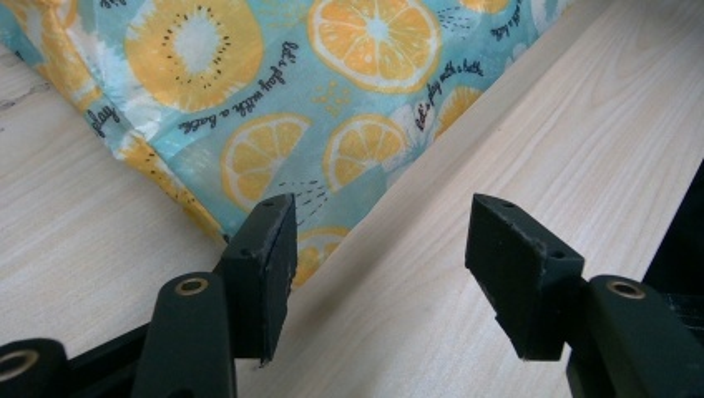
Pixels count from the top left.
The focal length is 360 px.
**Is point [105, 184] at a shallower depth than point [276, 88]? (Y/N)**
N.

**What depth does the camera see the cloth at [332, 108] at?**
Seen from the camera, the cloth at [332, 108] lies at a depth of 124 mm.

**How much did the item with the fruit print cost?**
Can't tell from the photo

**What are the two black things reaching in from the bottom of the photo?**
The gripper's fingers

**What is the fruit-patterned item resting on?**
A pale wood-grain surface

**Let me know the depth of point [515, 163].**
In this image, the depth of point [515, 163] is roughly 195 mm.

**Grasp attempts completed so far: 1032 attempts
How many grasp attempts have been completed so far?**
So far, 1032 grasp attempts have been completed.

